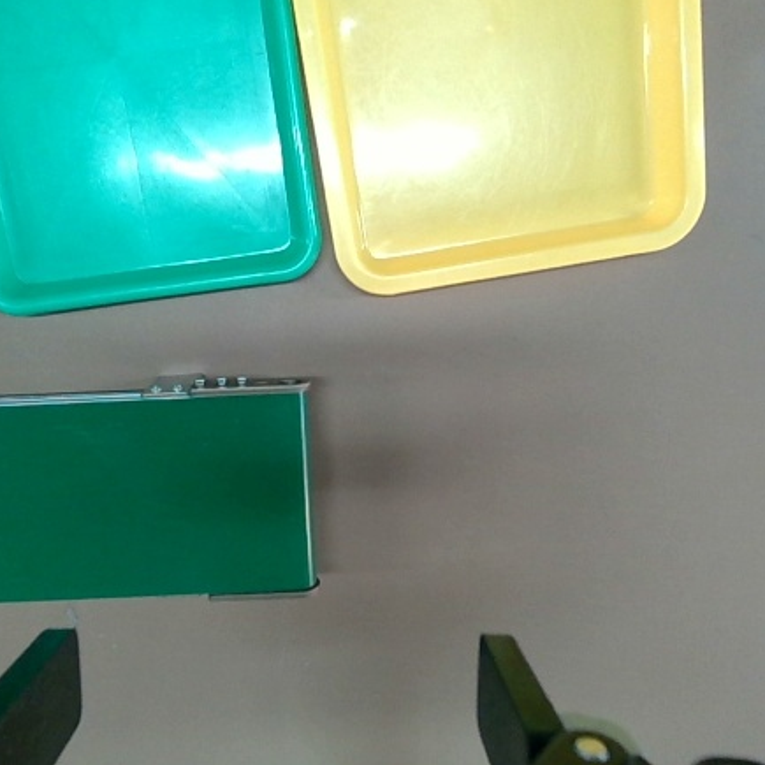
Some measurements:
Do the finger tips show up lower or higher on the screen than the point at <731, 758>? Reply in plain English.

The finger tips are higher in the picture.

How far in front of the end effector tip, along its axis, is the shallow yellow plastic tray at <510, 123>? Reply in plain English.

The shallow yellow plastic tray at <510, 123> lies ahead of the gripper tips, along the gripper axis, by 34.9cm.

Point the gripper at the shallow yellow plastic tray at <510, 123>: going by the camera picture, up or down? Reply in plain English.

For pointing at the shallow yellow plastic tray at <510, 123>, the required shift in the wrist image is up.

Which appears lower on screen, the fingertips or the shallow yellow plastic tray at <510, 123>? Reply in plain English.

The fingertips are lower in the image.

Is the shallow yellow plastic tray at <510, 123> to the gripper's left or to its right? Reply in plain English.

The shallow yellow plastic tray at <510, 123> is positioned to the gripper's right.

